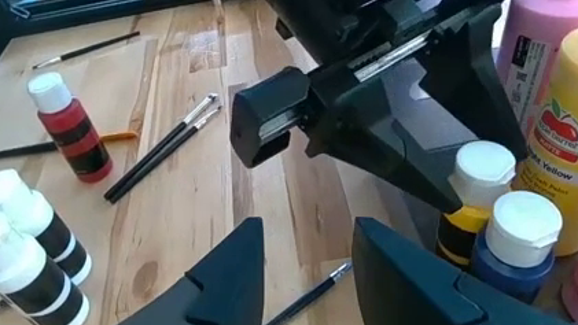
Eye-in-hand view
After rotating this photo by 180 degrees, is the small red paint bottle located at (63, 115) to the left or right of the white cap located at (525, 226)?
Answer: right
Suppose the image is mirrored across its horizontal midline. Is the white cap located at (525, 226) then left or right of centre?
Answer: right
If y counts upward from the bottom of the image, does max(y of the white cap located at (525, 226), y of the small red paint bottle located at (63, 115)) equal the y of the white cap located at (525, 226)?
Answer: no
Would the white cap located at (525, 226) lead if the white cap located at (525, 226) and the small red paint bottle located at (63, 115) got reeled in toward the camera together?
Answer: yes
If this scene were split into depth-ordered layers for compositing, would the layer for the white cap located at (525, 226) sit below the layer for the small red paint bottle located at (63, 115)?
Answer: no
